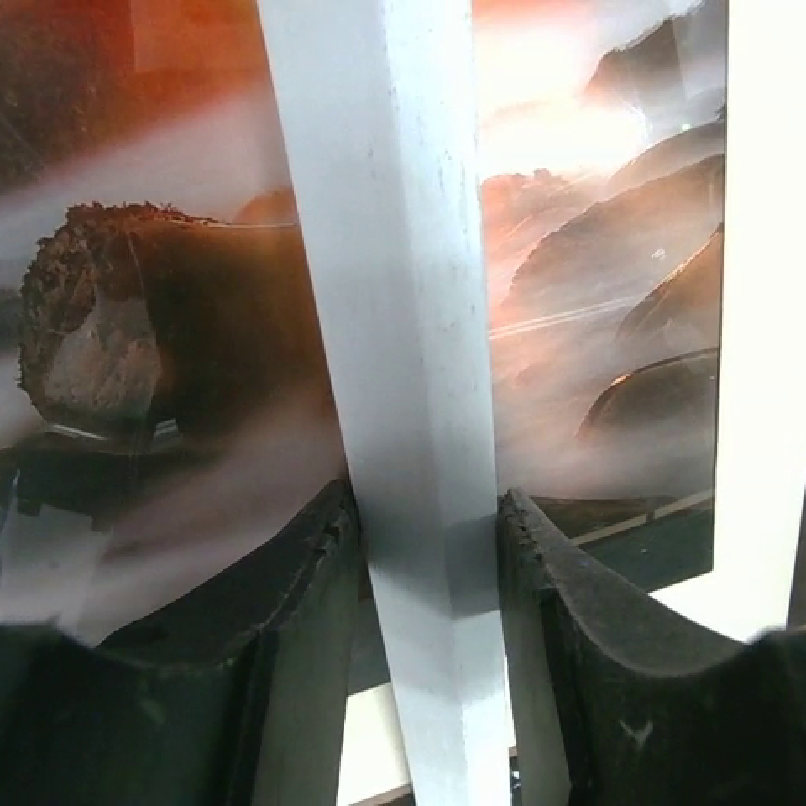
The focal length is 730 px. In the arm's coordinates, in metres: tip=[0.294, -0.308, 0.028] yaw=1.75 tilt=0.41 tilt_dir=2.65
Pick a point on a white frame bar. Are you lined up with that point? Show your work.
White frame bar: pixel (370, 57)
Going straight down, the gripper lands at: (427, 496)
Error right in the image ≈ -0.009 m
Error up in the image ≈ 0.083 m
Image right, in the arm's axes = (cos(yaw), sin(yaw)) = (cos(1.75), sin(1.75)) = (-0.178, 0.984)
Image up, in the arm's axes = (-sin(yaw), cos(yaw)) = (-0.984, -0.178)
Move = error right × image right + error up × image up = -0.009 × (-0.178, 0.984) + 0.083 × (-0.984, -0.178) = (-0.080, -0.024) m
Goal = tip + move = (0.294, -0.308) + (-0.080, -0.024) = (0.214, -0.332) m
Distance to move = √((-0.080)² + (-0.024)²) = 0.084 m
Lined up (within 0.02 m)? 0.084 ≥ 0.02, so no
